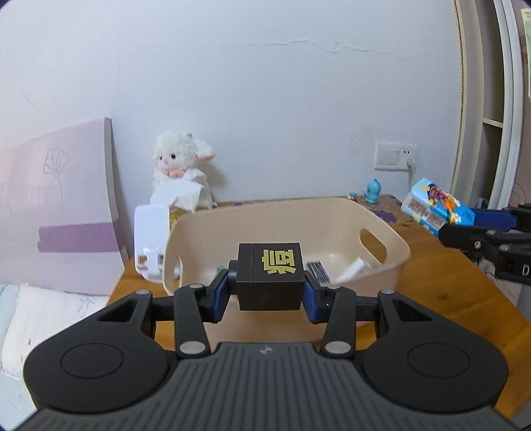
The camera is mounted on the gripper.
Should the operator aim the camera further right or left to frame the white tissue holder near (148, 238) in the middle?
left
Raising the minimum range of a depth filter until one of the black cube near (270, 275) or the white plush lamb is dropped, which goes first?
the black cube
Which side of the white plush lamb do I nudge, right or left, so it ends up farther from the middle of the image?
right
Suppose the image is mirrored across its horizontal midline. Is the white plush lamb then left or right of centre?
left
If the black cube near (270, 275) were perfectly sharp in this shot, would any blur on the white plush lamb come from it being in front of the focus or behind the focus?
behind the focus
